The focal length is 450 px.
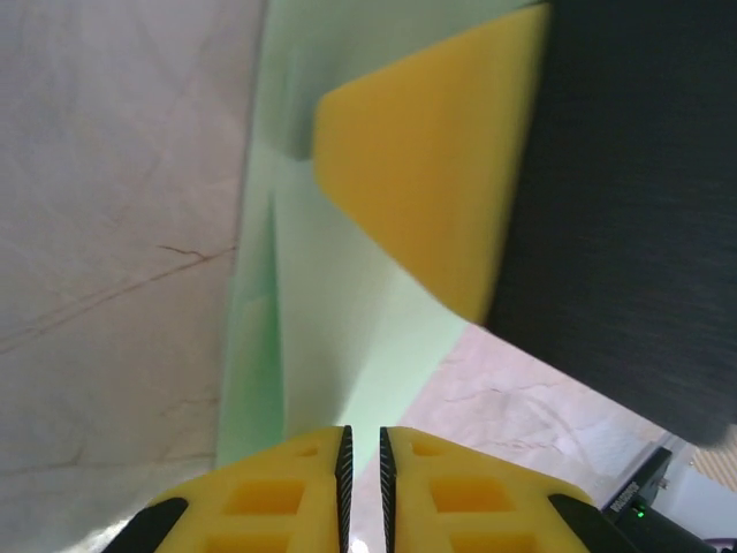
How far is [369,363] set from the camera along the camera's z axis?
113 millimetres

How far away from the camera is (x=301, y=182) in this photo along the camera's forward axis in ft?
0.28

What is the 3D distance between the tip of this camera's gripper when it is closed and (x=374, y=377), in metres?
0.03

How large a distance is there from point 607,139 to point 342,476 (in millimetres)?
64

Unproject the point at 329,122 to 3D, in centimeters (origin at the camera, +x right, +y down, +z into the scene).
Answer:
(-0.5, -2.4, 7.0)

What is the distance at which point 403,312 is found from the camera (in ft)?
0.38

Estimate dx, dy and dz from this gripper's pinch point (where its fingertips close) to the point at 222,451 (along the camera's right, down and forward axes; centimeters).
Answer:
(-3.0, 0.1, 0.0)

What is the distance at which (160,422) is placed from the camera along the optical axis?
0.268 ft

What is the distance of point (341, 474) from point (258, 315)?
33 mm

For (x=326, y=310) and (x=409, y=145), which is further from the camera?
(x=326, y=310)

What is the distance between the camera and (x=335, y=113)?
0.07 m

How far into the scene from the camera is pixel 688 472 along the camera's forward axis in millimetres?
617

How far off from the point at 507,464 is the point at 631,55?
0.192 ft

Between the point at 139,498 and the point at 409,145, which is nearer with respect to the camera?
the point at 409,145

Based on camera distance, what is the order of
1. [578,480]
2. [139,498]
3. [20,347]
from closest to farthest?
[20,347]
[139,498]
[578,480]

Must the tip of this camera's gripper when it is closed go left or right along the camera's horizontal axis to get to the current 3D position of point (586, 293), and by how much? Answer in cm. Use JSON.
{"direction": "right", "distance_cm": 2.3}

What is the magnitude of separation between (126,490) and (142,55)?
7.3cm

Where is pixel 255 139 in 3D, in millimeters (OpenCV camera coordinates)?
(-18, -23, 75)

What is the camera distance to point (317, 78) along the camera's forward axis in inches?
3.11

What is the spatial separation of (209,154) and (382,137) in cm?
2.9

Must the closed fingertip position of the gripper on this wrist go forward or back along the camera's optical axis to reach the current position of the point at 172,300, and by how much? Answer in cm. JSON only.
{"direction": "back", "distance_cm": 1.7}

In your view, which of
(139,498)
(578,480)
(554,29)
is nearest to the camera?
(554,29)

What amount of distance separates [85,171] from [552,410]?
0.685 feet

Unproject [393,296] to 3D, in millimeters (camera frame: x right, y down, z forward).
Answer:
(8, 5, 111)

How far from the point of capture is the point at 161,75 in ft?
0.21

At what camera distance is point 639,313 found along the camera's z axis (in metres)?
0.05

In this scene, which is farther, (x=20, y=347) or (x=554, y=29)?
(x=20, y=347)
